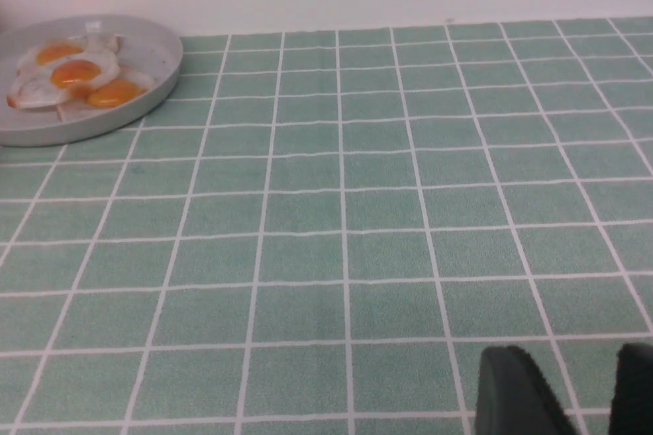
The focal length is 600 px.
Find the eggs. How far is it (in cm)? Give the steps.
Location: (73, 73)
Edge pixels: (8, 94), (117, 65)
Apparent size = sqrt((117 - 8)**2 + (94 - 65)**2) = 113 px
Actual size ~ 8.4 cm
Distance = focal length * actual size / apparent size = 600 * 8.4 / 113 = 44.6 cm
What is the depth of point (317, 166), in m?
0.399
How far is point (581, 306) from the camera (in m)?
0.300
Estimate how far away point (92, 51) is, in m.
0.494
